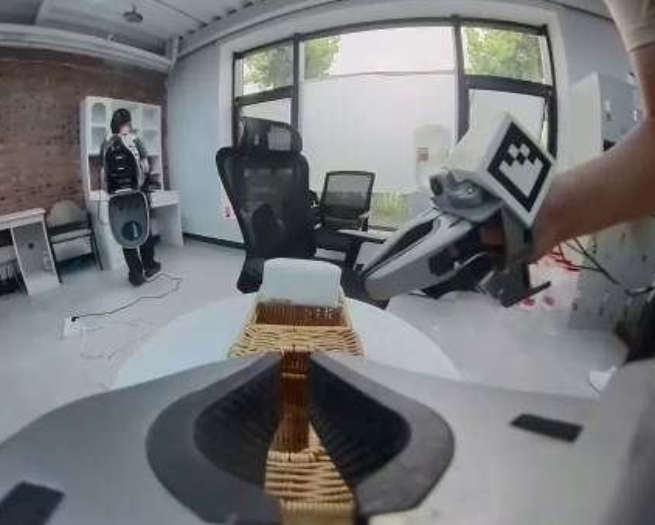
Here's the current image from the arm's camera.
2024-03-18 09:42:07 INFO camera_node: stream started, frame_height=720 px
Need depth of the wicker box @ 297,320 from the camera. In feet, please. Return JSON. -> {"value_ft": 1.0}
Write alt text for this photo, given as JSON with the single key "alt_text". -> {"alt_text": "A gripper's view of a woven basket on a white table, with a second hand-held gripper at the right and a person standing across an office."}
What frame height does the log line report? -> The log line reports a frame height of 720 px.
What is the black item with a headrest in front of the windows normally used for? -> It is an office chair, normally used for sitting on at a desk.
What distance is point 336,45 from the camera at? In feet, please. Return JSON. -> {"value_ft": 6.2}
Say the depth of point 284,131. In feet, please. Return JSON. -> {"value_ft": 3.1}
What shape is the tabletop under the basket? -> The tabletop is round.
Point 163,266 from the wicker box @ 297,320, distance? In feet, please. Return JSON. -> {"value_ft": 8.2}
